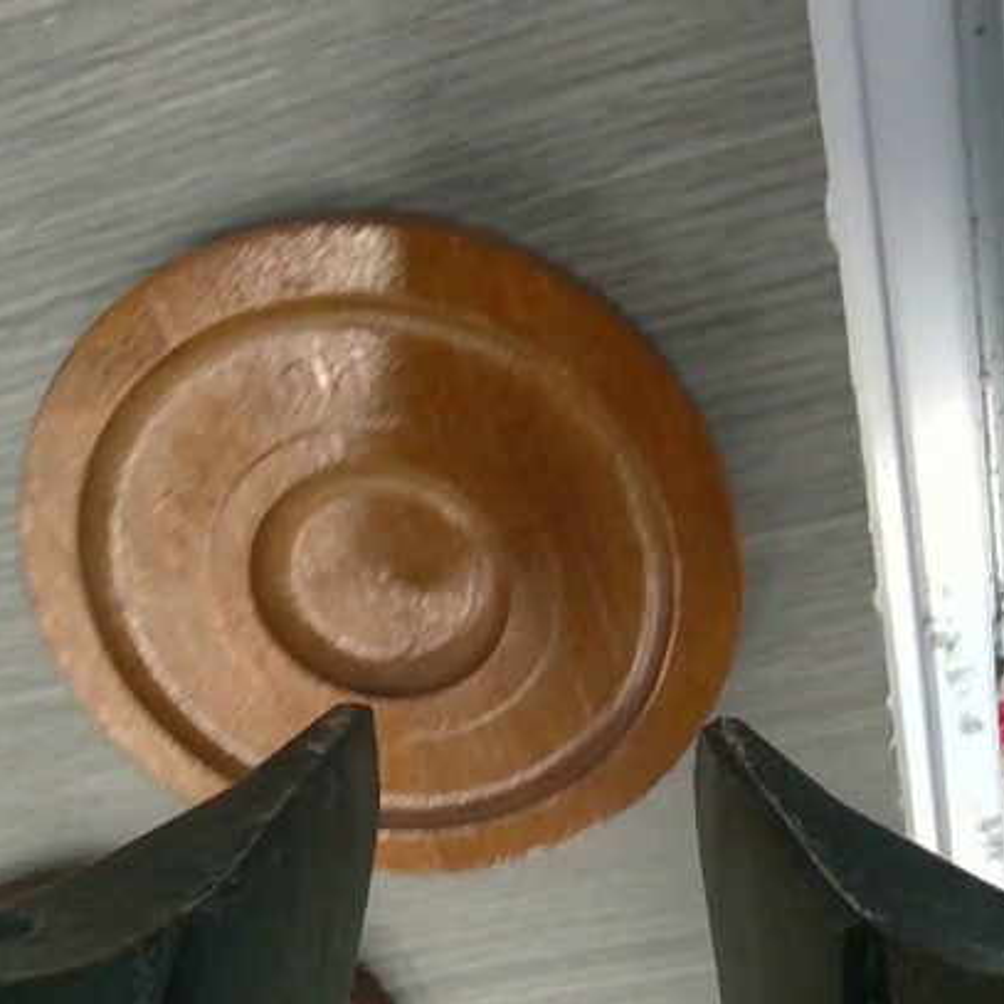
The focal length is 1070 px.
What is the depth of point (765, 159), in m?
0.141
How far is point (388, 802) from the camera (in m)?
0.183
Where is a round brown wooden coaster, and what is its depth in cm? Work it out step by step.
Pixel: (373, 487)
Opposite edges: (37, 414), (731, 651)
Apparent span = sqrt((731 - 37)^2 + (651 - 414)^2) = 733 px
Physical span: about 10.8 cm
Distance = focal length * physical span / apparent span = 1070 * 10.8 / 733 = 15.8 cm
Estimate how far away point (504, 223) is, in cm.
14.7
